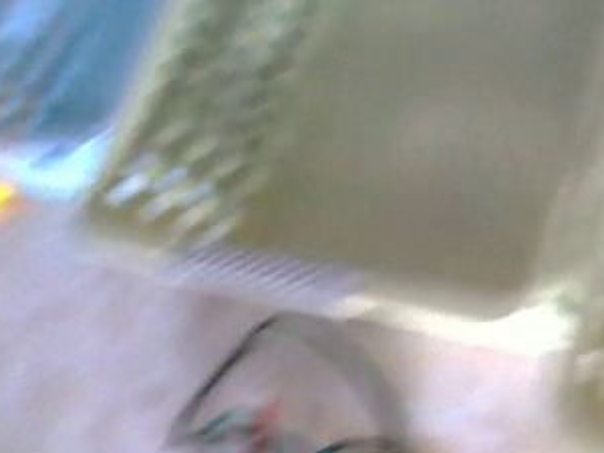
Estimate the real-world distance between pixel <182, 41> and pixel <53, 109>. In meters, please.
0.216
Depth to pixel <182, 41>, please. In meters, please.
0.360
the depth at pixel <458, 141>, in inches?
13.1
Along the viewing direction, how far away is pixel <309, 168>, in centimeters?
38.1
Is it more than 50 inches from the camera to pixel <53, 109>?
nope
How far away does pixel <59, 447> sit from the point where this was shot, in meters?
0.418
